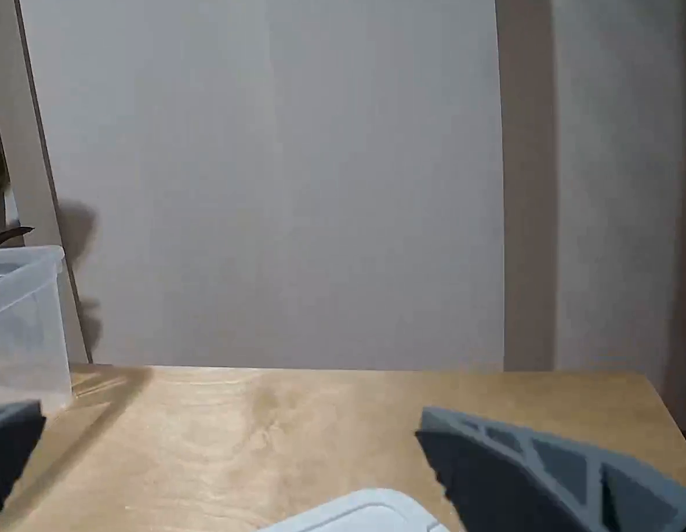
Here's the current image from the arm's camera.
> What's the depth of point (608,419) in this frame in meters? Roughly is fine.
0.5
> Going by depth from the camera, is point (385,517) the nearer one relative to point (682,317)? (yes/no)
yes
> Determine the distance from point (385,517) to point (682,317). (Unit: meters) Roughly is fine.
1.5
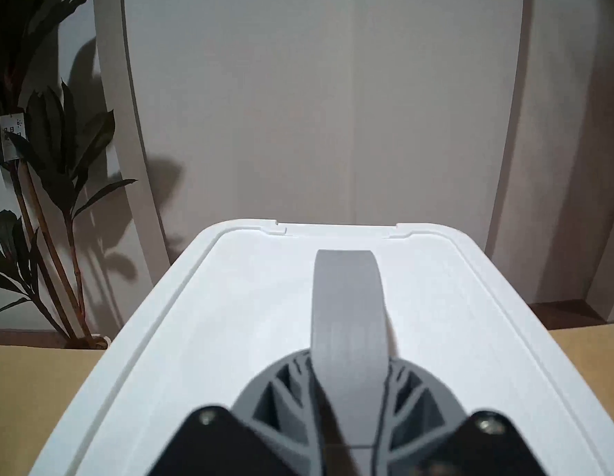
> What's the depth of point (26,378) in this frame in meters? Roughly is fine.
0.4
> Going by depth from the camera, is point (133,332) the nearer one relative to point (508,64)? (yes/no)
yes
> Determine the distance from point (133,332) to point (566,121). (Unit: meters) Roughly is fine.
1.6
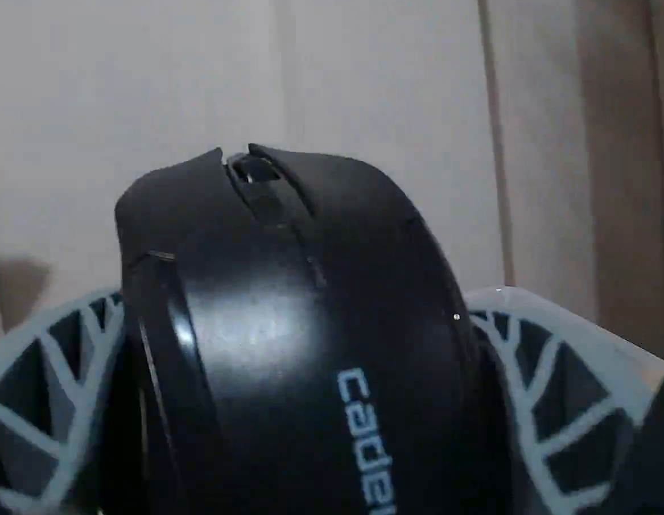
> What's the depth of point (553,263) in this frame in meters? Roughly is fine.
1.8
> Going by depth from the camera, is point (588,53) the nearer one relative to point (10,287)? (yes/no)
no
> Determine the distance from point (5,17) to point (439,360). (Unit: meters) Roughly is fine.
1.5
